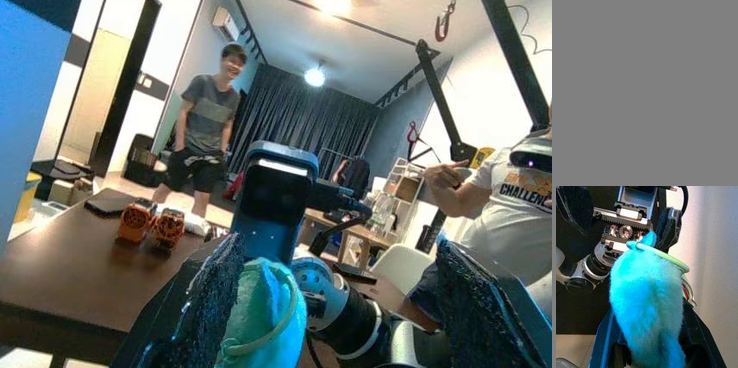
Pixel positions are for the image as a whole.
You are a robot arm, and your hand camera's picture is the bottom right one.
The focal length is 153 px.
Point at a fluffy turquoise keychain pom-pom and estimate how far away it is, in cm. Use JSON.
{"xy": [644, 315], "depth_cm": 6.3}
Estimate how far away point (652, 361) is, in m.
0.064
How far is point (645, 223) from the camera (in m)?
0.146
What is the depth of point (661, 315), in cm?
6.4
